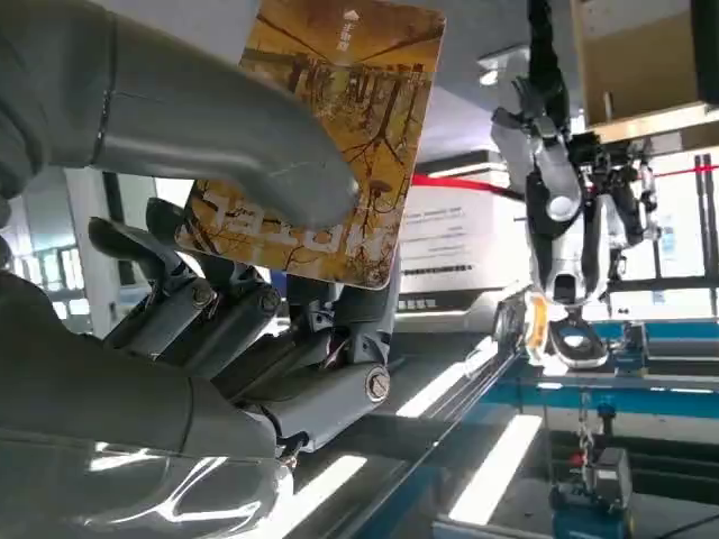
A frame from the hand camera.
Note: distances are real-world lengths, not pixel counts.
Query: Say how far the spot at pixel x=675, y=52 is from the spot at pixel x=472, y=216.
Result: Best guess: 4.00 meters.
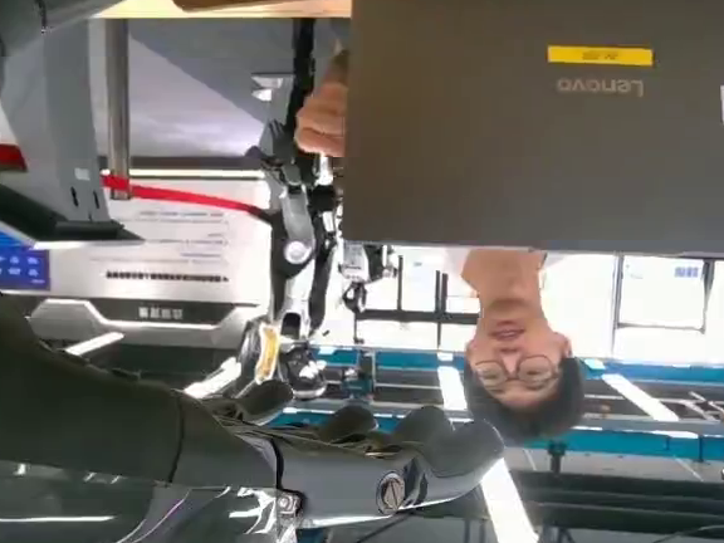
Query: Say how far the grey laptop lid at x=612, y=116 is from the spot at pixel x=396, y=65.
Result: Best guess: 0.16 meters.
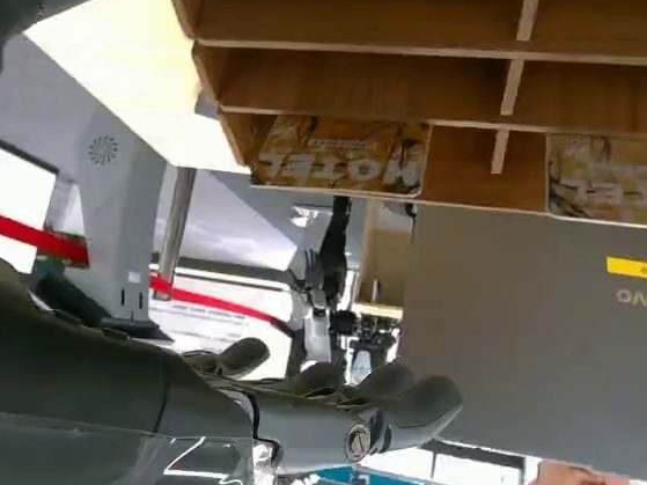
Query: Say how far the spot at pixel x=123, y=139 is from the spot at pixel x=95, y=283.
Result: Best guess: 0.42 meters.
